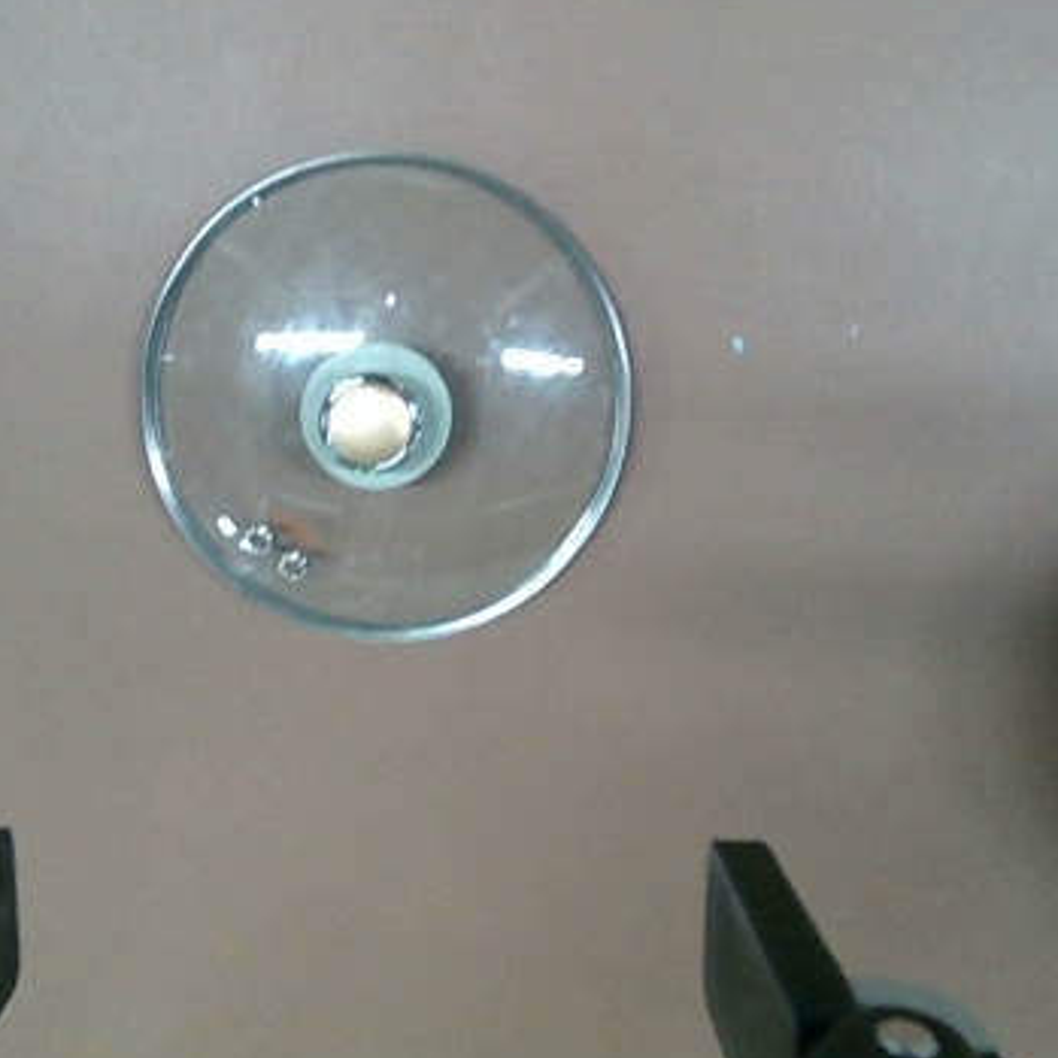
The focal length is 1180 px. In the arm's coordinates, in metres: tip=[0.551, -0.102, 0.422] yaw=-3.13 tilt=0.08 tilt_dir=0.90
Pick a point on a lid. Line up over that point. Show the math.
Lid: pixel (389, 356)
Spot straight below the gripper: (458, 458)
Error right in the image: about -0.030 m
Error up in the image: about 0.052 m
Image right, in the arm's axes = (cos(yaw), sin(yaw)) = (cos(-3.13), sin(-3.13)) = (-1.000, -0.012)
Image up, in the arm's axes = (-sin(yaw), cos(yaw)) = (0.012, -1.000)
Move = error right * image right + error up * image up = -0.030 * (-1.000, -0.012) + 0.052 * (0.012, -1.000) = (0.031, -0.052) m
Goal = tip + move = (0.551, -0.102) + (0.031, -0.052) = (0.582, -0.154) m
Length of the move = sqrt(0.031^2 + (-0.052)^2) = 0.061 m
Lined up to begin with (within 0.02 m)? 0.061 >= 0.02, so no
